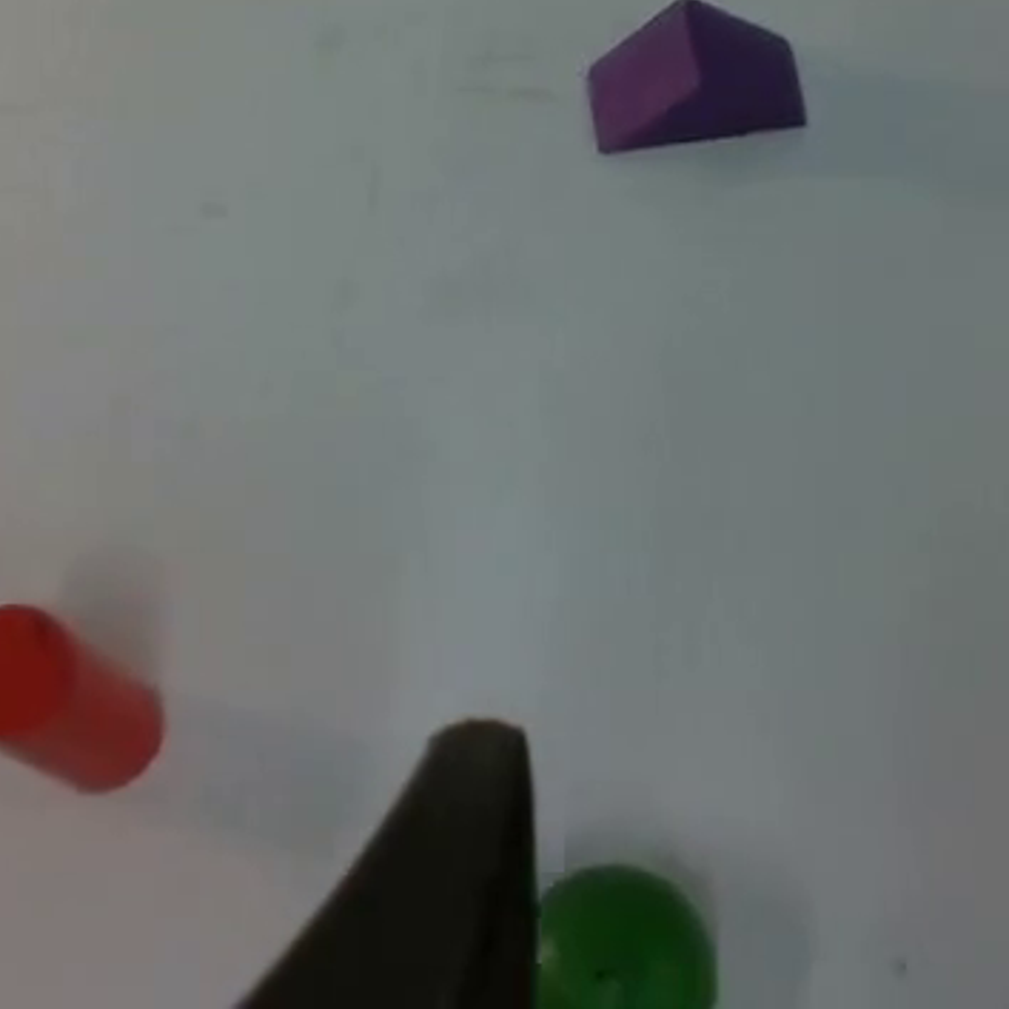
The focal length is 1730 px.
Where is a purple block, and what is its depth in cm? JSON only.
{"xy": [702, 75], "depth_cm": 45.7}
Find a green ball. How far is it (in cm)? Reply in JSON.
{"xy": [625, 944], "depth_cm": 35.4}
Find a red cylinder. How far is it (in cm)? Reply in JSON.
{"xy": [24, 682], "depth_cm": 36.7}
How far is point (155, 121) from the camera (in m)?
0.501
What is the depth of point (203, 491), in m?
0.449
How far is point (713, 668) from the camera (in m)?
0.418
